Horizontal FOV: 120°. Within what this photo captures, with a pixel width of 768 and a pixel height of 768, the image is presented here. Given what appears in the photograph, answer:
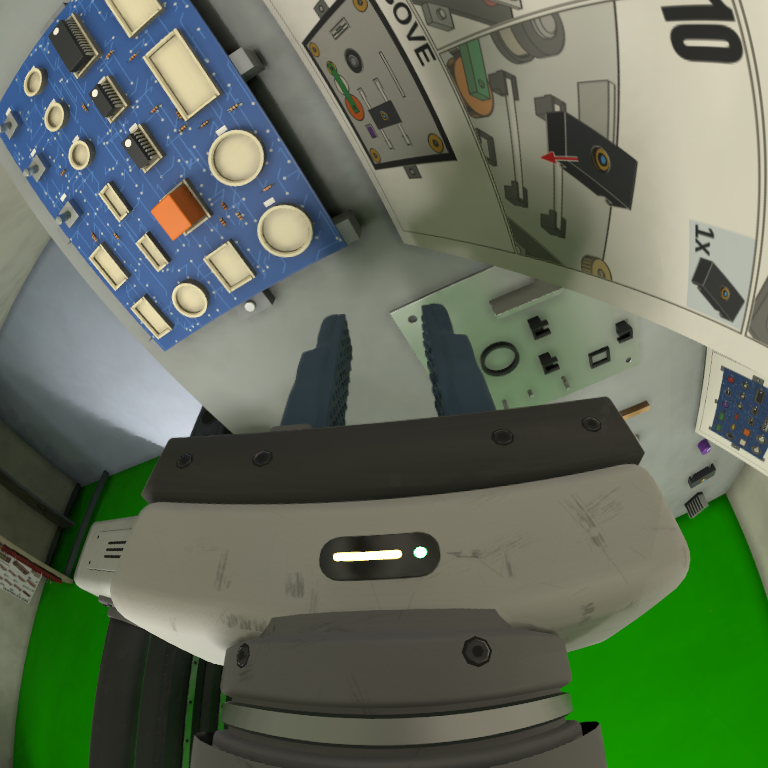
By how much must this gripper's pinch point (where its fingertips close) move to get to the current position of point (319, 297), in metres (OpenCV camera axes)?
(-0.044, -0.033, 0.077)

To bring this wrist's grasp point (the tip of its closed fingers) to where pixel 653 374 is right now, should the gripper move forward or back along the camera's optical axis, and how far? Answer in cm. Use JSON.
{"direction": "forward", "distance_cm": 12.8}

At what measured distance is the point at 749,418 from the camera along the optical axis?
0.811 ft

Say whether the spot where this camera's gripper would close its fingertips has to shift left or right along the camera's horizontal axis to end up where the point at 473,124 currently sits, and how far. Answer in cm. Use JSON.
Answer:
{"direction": "right", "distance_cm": 2.8}

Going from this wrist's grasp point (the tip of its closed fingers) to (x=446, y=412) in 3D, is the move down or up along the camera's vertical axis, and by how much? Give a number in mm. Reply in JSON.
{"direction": "down", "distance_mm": 33}

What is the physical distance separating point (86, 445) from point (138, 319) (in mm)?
2407

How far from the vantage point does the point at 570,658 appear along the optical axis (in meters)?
0.51

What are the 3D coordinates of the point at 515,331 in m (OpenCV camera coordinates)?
(0.097, -0.039, 0.256)

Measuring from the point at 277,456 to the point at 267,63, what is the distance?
199 millimetres

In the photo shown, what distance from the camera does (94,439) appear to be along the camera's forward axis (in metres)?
1.75

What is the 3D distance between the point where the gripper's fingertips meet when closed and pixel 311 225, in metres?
0.07

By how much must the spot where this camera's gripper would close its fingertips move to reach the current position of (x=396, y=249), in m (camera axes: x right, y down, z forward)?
(0.007, -0.059, 0.054)

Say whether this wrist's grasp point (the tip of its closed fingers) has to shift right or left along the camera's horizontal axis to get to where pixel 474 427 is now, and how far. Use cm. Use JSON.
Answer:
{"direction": "right", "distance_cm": 1.8}

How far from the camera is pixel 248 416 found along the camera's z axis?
0.32 m

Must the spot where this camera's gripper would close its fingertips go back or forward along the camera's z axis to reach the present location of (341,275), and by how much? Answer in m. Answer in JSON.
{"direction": "forward", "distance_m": 0.066}

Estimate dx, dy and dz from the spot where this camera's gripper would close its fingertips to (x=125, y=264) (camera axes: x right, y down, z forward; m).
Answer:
(-0.170, -0.053, 0.026)

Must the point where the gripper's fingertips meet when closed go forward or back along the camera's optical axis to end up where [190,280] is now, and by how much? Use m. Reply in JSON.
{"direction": "forward", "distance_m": 0.037}

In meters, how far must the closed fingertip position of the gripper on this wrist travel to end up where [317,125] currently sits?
0.12

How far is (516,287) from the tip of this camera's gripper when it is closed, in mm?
119

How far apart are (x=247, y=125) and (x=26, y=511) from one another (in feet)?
10.51
